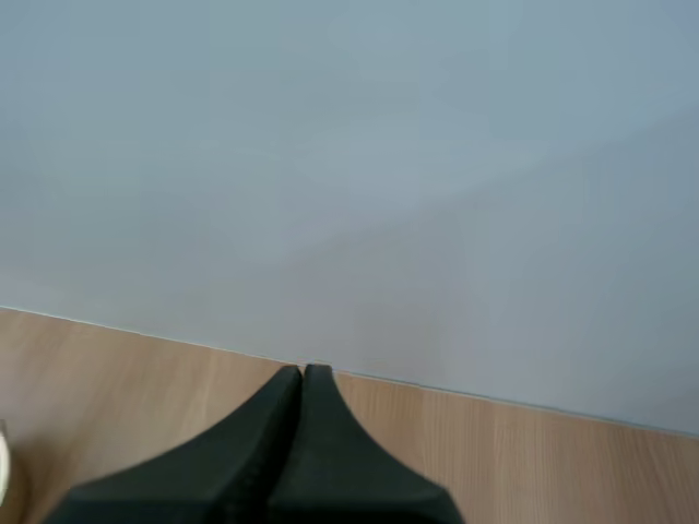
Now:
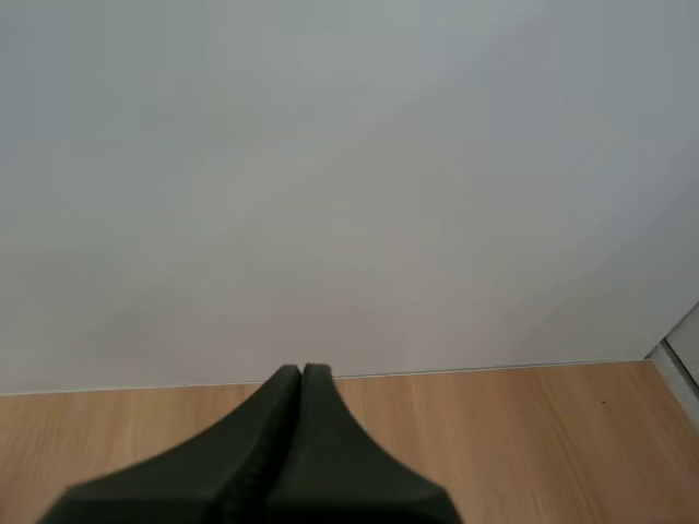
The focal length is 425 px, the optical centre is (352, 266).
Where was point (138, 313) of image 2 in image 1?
[230, 295]
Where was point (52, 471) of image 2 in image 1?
[135, 412]
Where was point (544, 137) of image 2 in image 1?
out of view
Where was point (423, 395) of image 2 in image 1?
[507, 428]
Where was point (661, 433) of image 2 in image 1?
out of view
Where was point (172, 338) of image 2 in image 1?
[259, 321]
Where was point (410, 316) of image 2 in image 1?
[519, 354]
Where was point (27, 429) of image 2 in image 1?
[118, 365]
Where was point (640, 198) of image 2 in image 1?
out of view
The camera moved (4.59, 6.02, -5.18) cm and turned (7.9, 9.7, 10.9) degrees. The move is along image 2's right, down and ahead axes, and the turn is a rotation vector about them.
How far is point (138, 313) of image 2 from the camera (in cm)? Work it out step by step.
Same point in image 1: (230, 295)
Lens distortion: small
Without the rotation = (230, 295) rotated by (-7.9, -9.7, -10.9) degrees = (158, 391)
Shift in y = 391 - 313 = 78 px
Pixels from centre = 391 - 266 = 125 px
Depth = (focal length · move down - pixels from centre · move ahead) / shift = (425 · 6.02 - 125 · (-5.18)) / 78 = (2558.5 - (-647.5)) / 78 = 3206 / 78 = 41.1 cm
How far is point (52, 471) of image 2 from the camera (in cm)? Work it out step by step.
Same point in image 1: (135, 412)
Lens distortion: small
Without the rotation = (135, 412) rotated by (-7.9, -9.7, -10.9) degrees = (60, 556)
Shift in y = 556 - 471 = 85 px
Pixels from centre = 556 - 266 = 290 px
Depth = (focal length · move down - pixels from centre · move ahead) / shift = (425 · 6.02 - 290 · (-5.18)) / 85 = (2558.5 - (-1502.2)) / 85 = 4060.7 / 85 = 47.8 cm
